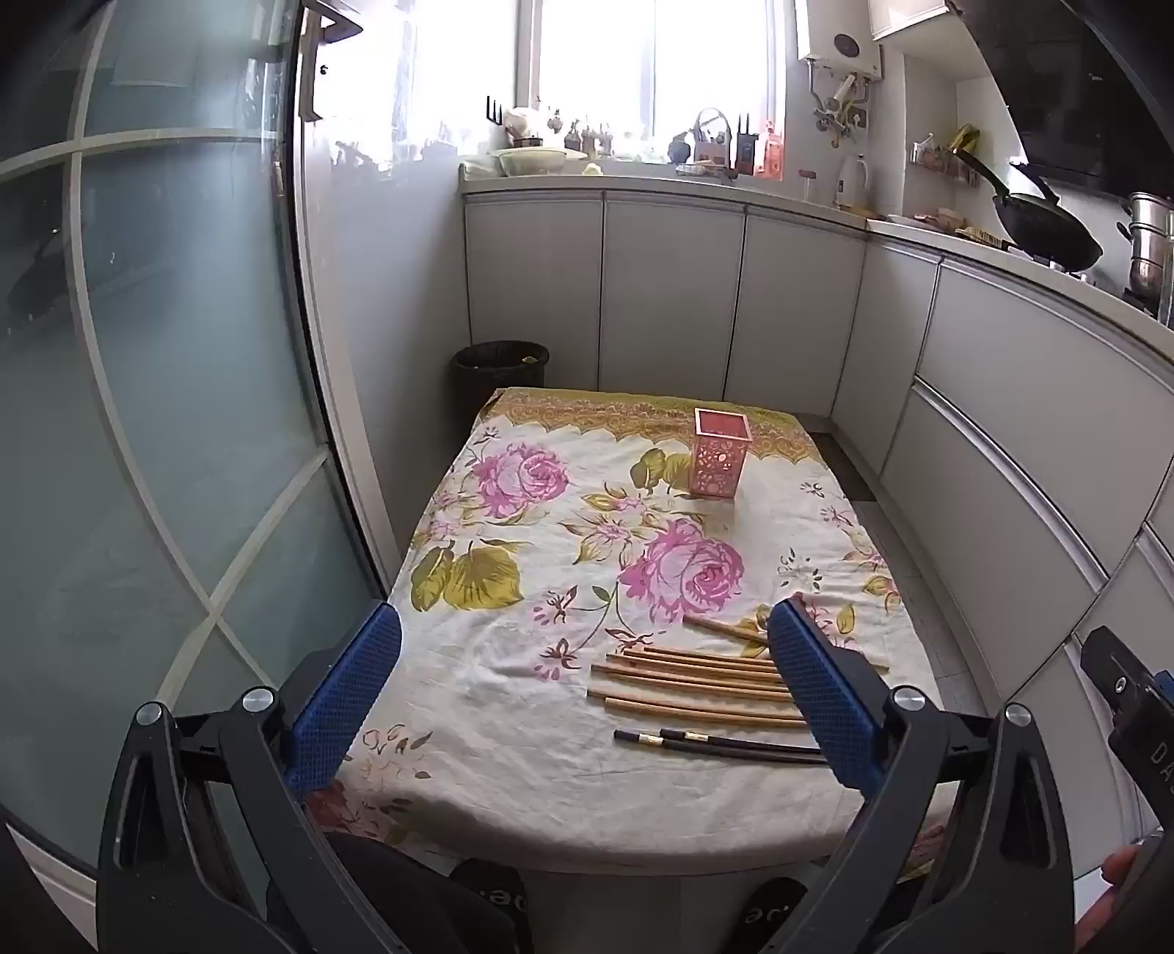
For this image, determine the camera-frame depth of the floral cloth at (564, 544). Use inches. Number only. 21.7
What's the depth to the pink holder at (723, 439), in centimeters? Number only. 58.6
